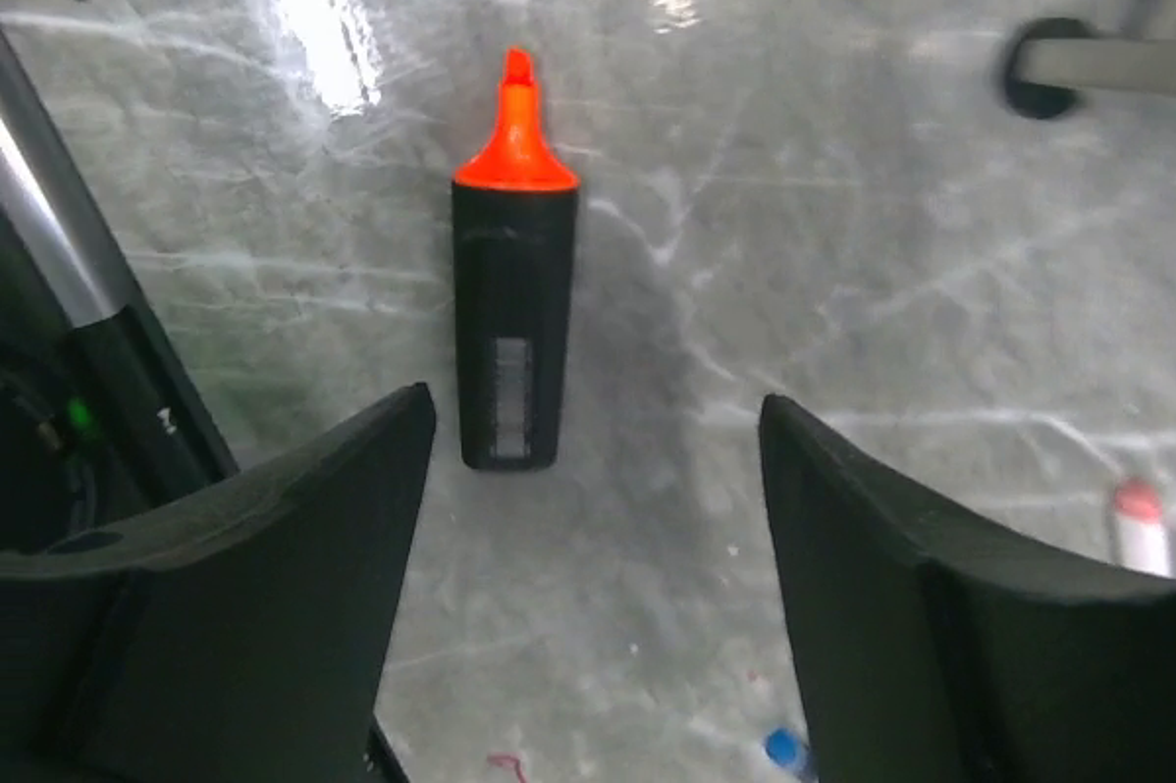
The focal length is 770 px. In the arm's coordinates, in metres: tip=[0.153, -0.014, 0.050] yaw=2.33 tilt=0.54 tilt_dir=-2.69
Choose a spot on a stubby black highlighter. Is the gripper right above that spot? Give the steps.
Stubby black highlighter: pixel (517, 195)
Where the gripper would land: (573, 335)
Offset right in the picture ≈ -0.012 m
Offset up in the picture ≈ 0.036 m
Picture right, in the arm's axes = (cos(yaw), sin(yaw)) = (cos(2.33), sin(2.33)) = (-0.688, 0.725)
Picture up, in the arm's axes = (-sin(yaw), cos(yaw)) = (-0.725, -0.688)
Move = offset right × picture right + offset up × picture up = -0.012 × (-0.688, 0.725) + 0.036 × (-0.725, -0.688) = (-0.018, -0.033) m
Goal = tip + move = (0.153, -0.014) + (-0.018, -0.033) = (0.135, -0.047) m
Length of the move = √((-0.018)² + (-0.033)²) = 0.038 m
Lined up (within 0.02 m)? 0.038 ≥ 0.02, so no
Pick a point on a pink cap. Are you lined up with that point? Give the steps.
Pink cap: pixel (1135, 499)
Where the gripper would land: (573, 335)
Offset right in the picture ≈ 0.172 m
Offset up in the picture ≈ -0.064 m
Picture right, in the arm's axes = (cos(yaw), sin(yaw)) = (cos(2.33), sin(2.33)) = (-0.688, 0.725)
Picture up, in the arm's axes = (-sin(yaw), cos(yaw)) = (-0.725, -0.688)
Move = offset right × picture right + offset up × picture up = 0.172 × (-0.688, 0.725) + (-0.064) × (-0.725, -0.688) = (-0.072, 0.169) m
Goal = tip + move = (0.153, -0.014) + (-0.072, 0.169) = (0.081, 0.155) m
Length of the move = √((-0.072)² + 0.169²) = 0.184 m
Lined up (within 0.02 m)? 0.184 ≥ 0.02, so no
